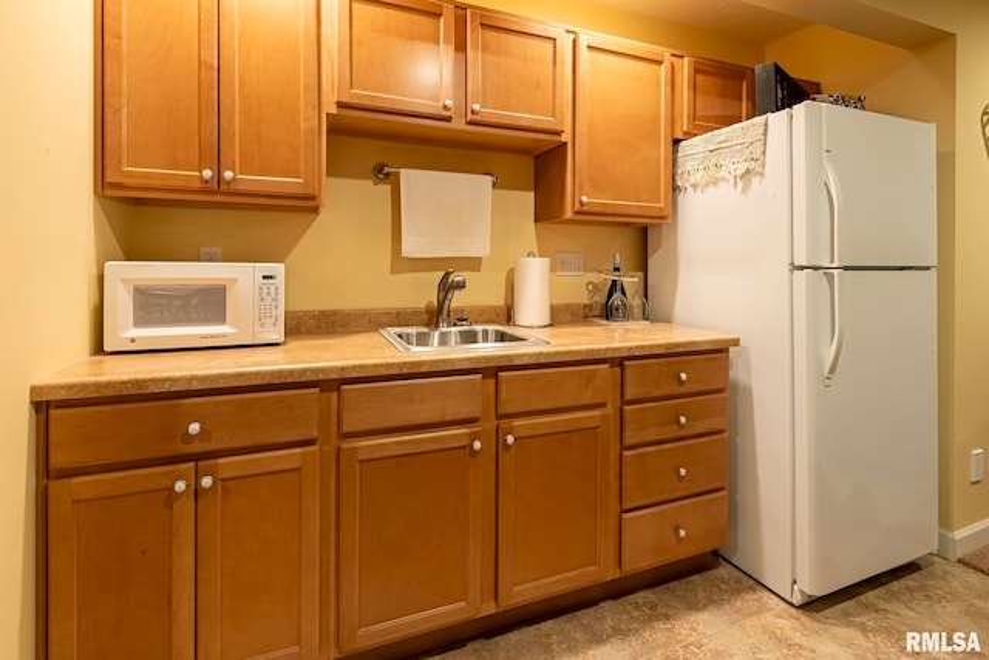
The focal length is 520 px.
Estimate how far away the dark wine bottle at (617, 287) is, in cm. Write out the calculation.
Opposite edges: (616, 253), (616, 321)
Physical span ≈ 31.9 cm
Span in pixels = 321 − 253 = 68 px
Depth = focal length × physical span ÷ span in pixels = 520 × 31.9 ÷ 68 = 243.9 cm
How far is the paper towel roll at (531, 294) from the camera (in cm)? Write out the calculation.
Opposite edges: (531, 253), (531, 327)
Physical span ≈ 31.8 cm
Span in pixels = 327 − 253 = 74 px
Depth = focal length × physical span ÷ span in pixels = 520 × 31.8 ÷ 74 = 223.5 cm
